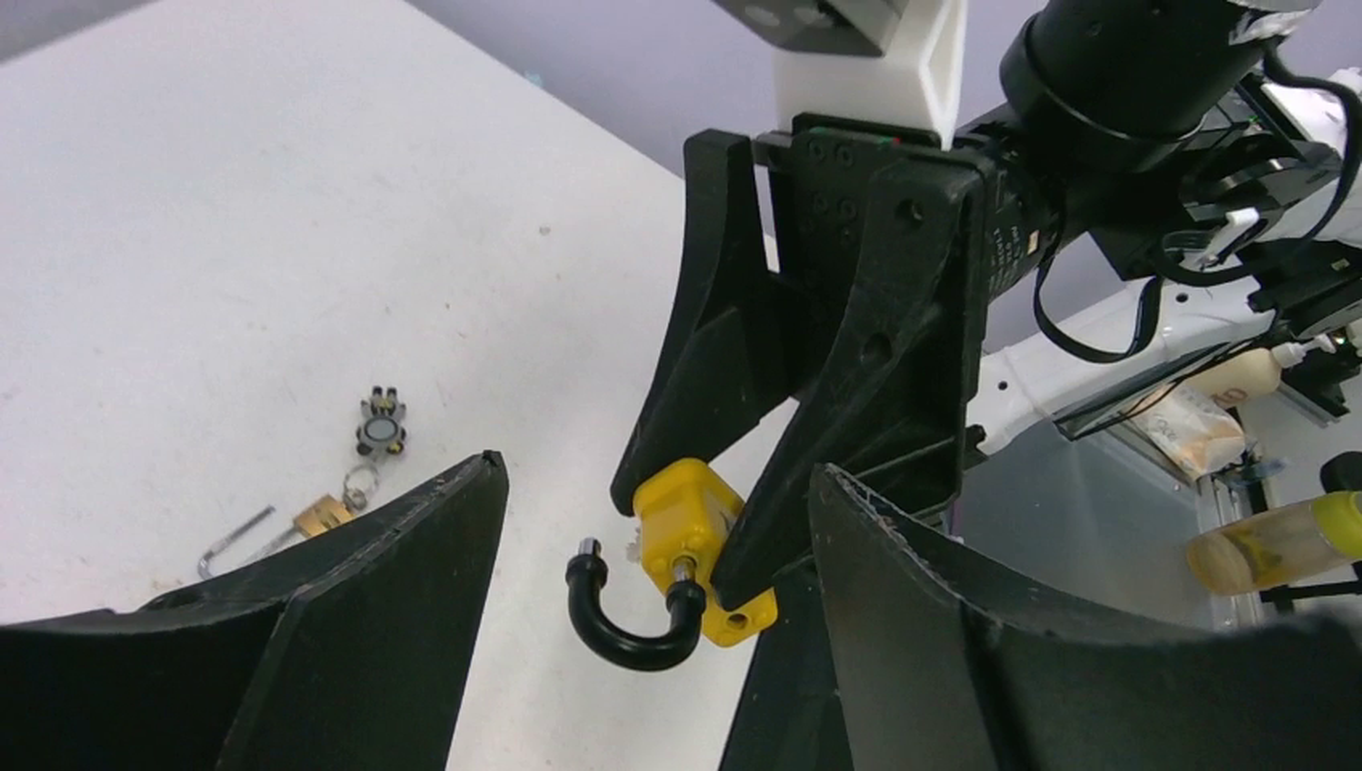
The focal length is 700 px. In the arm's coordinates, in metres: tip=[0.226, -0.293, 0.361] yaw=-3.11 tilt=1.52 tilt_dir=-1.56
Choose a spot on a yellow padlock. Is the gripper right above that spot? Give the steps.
Yellow padlock: pixel (688, 506)
Spot straight below the gripper: (436, 734)
Offset right in the image: about 0.028 m
Offset up in the image: about 0.017 m
Image right, in the arm's axes = (cos(yaw), sin(yaw)) = (cos(-3.11), sin(-3.11)) = (-1.000, -0.032)
Image up, in the arm's axes = (-sin(yaw), cos(yaw)) = (0.032, -1.000)
Move = offset right * image right + offset up * image up = 0.028 * (-1.000, -0.032) + 0.017 * (0.032, -1.000) = (-0.027, -0.018) m
New position = tip + move = (0.226, -0.293) + (-0.027, -0.018) = (0.199, -0.311) m
Length of the move = sqrt((-0.027)^2 + (-0.018)^2) = 0.032 m
Lined up (within 0.02 m)? 0.032 >= 0.02, so no
